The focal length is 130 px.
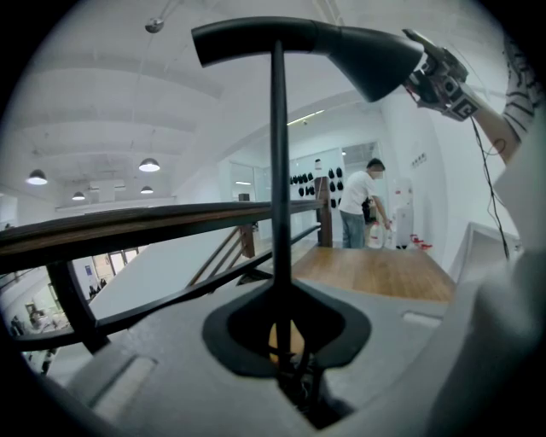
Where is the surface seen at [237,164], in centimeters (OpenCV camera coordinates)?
(-115.7, -153.9, 348.8)

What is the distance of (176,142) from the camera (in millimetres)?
3246

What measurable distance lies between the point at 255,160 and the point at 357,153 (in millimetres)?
3112

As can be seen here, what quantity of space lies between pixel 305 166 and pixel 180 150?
442.1cm

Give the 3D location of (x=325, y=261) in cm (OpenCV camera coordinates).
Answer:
(22.6, 21.0, 57.2)

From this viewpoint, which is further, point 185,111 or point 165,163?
point 165,163

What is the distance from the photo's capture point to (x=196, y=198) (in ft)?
12.670

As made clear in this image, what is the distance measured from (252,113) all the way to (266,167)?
2.440 meters

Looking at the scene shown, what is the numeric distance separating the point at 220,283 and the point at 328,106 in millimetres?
2010

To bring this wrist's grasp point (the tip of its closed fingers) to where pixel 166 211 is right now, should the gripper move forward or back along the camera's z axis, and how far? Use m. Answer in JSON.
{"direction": "forward", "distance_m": 0.121}

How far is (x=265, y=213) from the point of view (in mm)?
501

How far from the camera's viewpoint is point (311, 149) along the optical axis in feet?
10.718

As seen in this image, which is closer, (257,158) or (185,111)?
(185,111)

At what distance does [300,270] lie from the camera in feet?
1.739

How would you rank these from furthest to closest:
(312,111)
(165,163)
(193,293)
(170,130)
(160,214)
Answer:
1. (165,163)
2. (170,130)
3. (312,111)
4. (193,293)
5. (160,214)

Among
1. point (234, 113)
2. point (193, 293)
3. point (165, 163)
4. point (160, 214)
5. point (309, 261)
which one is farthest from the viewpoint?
point (165, 163)

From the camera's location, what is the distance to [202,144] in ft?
9.445

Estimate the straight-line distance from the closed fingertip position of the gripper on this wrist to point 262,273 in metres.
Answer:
2.046

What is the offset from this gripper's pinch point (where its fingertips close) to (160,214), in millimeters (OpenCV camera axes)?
(-256, -59, 109)

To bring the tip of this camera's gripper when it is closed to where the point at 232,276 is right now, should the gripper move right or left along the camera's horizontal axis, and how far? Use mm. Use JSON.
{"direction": "left", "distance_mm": 167}

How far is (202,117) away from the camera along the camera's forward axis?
8.741ft

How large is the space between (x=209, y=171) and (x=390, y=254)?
12.932 feet

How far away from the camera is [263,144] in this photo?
3941 millimetres

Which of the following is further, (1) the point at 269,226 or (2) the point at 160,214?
(1) the point at 269,226

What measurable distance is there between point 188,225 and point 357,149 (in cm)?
393.1

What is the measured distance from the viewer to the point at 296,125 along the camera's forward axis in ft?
11.014

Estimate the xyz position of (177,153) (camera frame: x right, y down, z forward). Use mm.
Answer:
(-3705, -2370, 3751)
